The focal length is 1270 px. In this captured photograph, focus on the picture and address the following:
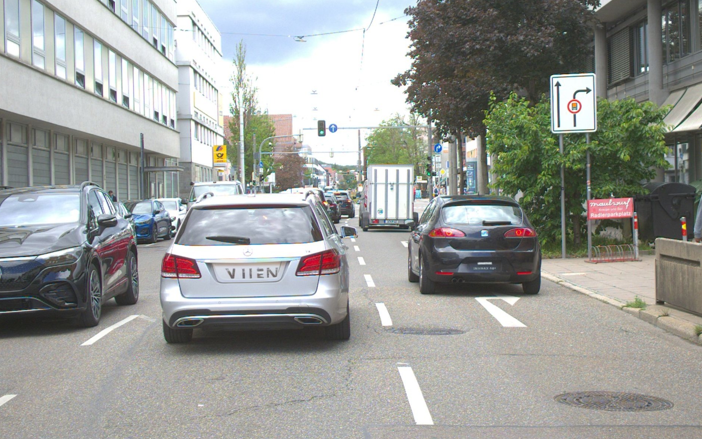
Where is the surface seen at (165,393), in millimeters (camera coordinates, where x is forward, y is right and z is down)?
(9668, -1405, 1309)

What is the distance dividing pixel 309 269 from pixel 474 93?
3042cm

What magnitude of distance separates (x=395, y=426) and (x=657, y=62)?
33460 millimetres

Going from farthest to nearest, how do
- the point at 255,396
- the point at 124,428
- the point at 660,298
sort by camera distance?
the point at 660,298, the point at 255,396, the point at 124,428

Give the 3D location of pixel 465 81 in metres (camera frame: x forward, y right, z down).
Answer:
(40.74, 3.68, -4.41)

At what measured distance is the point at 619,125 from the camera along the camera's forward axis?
2771 cm

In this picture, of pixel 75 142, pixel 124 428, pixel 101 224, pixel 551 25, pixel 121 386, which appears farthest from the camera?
pixel 75 142

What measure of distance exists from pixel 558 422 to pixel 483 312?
7.09 metres

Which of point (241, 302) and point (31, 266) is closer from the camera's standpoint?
point (241, 302)

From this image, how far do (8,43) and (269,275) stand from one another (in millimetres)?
27102

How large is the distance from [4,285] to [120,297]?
1.66 m

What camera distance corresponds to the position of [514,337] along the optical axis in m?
13.1

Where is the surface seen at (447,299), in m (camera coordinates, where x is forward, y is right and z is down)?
(17.69, 1.34, 1.11)

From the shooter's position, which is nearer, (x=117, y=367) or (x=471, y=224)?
(x=117, y=367)

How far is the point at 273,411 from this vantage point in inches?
351

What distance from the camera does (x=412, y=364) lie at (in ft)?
37.0

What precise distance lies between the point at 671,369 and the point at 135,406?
474 centimetres

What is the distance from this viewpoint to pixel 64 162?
154 feet

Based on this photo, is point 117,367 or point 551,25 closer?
point 117,367

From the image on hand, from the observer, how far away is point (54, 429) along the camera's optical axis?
844 centimetres

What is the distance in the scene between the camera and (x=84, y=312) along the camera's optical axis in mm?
14546

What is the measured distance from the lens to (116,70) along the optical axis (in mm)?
53796

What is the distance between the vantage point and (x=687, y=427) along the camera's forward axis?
8464 millimetres
